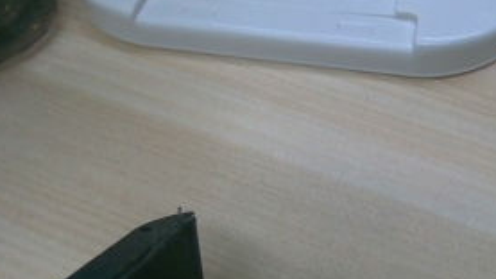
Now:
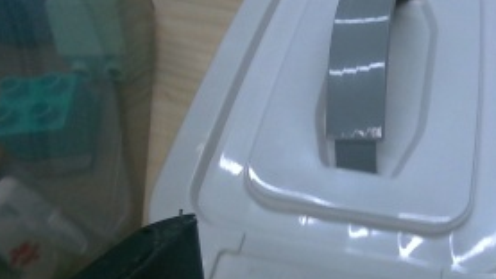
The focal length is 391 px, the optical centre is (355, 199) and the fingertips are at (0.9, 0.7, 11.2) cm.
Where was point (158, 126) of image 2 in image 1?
out of view
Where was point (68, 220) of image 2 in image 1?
out of view
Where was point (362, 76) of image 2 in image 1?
out of view
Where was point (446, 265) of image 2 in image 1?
out of view
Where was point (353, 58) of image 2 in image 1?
out of view
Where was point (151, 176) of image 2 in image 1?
out of view
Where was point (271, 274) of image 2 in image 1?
[205, 10]
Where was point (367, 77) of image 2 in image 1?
out of view
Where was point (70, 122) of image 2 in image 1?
out of view
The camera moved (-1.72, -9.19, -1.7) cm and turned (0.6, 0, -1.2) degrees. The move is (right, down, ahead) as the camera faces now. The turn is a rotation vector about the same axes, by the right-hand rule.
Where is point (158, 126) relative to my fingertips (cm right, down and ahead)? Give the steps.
Same point in image 1: out of view, so can't triangulate
Depth ~ 18.9 cm
Right of the camera = (x - centre x) * depth / focal length = (158 - 355) * 18.9 / 391 = -9.5 cm
Down from the camera = (y - centre y) * depth / focal length = (126 - 199) * 18.9 / 391 = -3.5 cm
Offset = (right, down, depth) - fingertips = (-9.5, -3.5, 18.9) - (0.9, 0.7, 11.2) = (-10.4, -4.2, 7.7) cm
Between the fingers? no
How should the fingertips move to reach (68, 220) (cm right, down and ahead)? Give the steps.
Same point in image 1: out of view, so can't triangulate
Depth ~ 14.1 cm
Right of the camera ~ -10.5 cm
Down from the camera ~ 0.8 cm
Offset = (right, down, depth) - fingertips = (-10.5, 0.8, 14.1) - (0.9, 0.7, 11.2) = (-11.4, 0.1, 2.9) cm
Between the fingers? no
